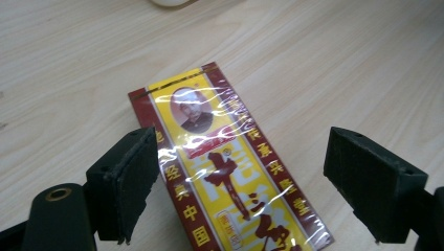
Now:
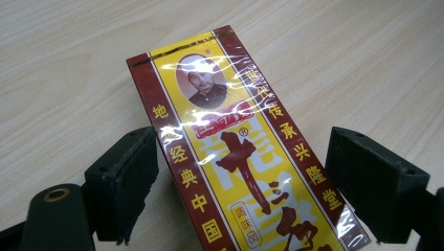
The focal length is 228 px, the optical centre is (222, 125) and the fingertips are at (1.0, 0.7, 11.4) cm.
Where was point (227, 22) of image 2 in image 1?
[214, 57]
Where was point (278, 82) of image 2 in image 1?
[258, 107]
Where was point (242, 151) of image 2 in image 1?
[226, 168]
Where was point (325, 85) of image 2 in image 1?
[299, 109]
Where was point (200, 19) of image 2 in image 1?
[191, 54]
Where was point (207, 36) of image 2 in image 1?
[197, 71]
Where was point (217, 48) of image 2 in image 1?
[204, 81]
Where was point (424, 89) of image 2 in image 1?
[384, 110]
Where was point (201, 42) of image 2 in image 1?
[191, 77]
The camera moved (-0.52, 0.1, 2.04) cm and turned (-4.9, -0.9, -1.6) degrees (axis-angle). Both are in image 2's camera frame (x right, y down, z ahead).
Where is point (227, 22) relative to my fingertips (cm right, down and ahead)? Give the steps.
Same point in image 1: (214, 57)
Lens distortion: small
With the camera's turn undone = (214, 57) rotated by (4.9, 0.9, 1.6) degrees = (220, 35)
Shift in y = 35 − 22 = 13 px
Pixels from centre = 35 − 125 = -90 px
Depth = (focal length × move down − pixels from centre × move ahead) ÷ shift = (228 × 0.1 − (-90) × 2.04) ÷ 13 = (22.8 − (-183.6)) ÷ 13 = 206.4 ÷ 13 = 15.9 cm
Right of the camera = (x − centre x) × depth ÷ focal length = (227 − 222) × 15.9 ÷ 228 = 0.3 cm
Down from the camera = (y − centre y) × depth ÷ focal length = (22 − 125) × 15.9 ÷ 228 = -7.2 cm
From the fingertips = (right, down, depth) − fingertips = (0.3, -7.2, 15.9) − (1.0, 0.7, 11.4) = (-0.7, -7.9, 4.5) cm
If I closed now, would that point be between the fingertips? no
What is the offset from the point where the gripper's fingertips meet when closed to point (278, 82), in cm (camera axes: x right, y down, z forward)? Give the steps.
Same point in image 1: (258, 107)
Lens distortion: small
With the camera's turn undone = (258, 107) rotated by (4.9, 0.9, 1.6) degrees = (263, 88)
Shift in x = 263 − 278 = -15 px
Pixels from centre = 263 − 222 = 41 px
Depth = (focal length × move right − pixels from centre × move ahead) ÷ shift = (228 × (-0.52) − 41 × 2.04) ÷ (-15) = (-118.56 − 83.64) ÷ (-15) = -202.2 ÷ (-15) = 13.5 cm
Right of the camera = (x − centre x) × depth ÷ focal length = (278 − 222) × 13.5 ÷ 228 = 3.3 cm
Down from the camera = (y − centre y) × depth ÷ focal length = (82 − 125) × 13.5 ÷ 228 = -2.5 cm
From the fingertips = (right, down, depth) − fingertips = (3.3, -2.5, 13.5) − (1.0, 0.7, 11.4) = (2.3, -3.2, 2.1) cm
If I closed now, would that point be between the fingertips? no
